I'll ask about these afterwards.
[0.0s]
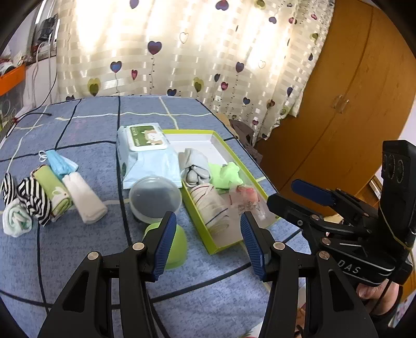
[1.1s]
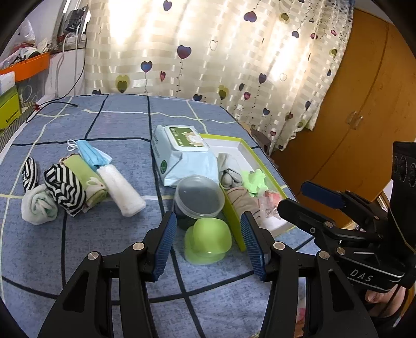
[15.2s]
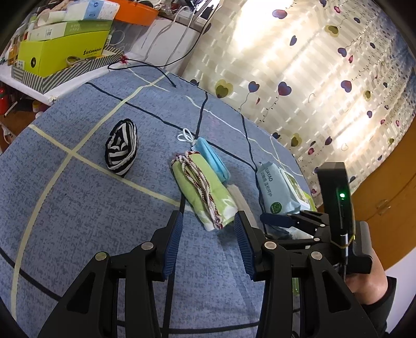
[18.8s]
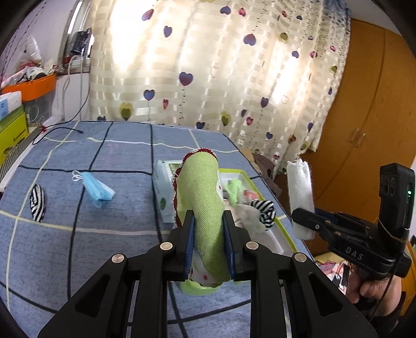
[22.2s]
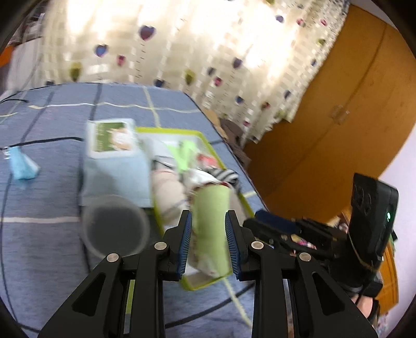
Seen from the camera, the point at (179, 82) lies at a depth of 61.8 centimeters.
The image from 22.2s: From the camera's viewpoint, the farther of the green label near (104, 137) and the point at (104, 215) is the green label near (104, 137).
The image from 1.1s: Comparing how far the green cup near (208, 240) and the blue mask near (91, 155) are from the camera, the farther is the blue mask.
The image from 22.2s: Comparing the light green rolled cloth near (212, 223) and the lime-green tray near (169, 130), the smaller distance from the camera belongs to the light green rolled cloth.
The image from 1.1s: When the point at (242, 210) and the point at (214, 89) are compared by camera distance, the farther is the point at (214, 89).
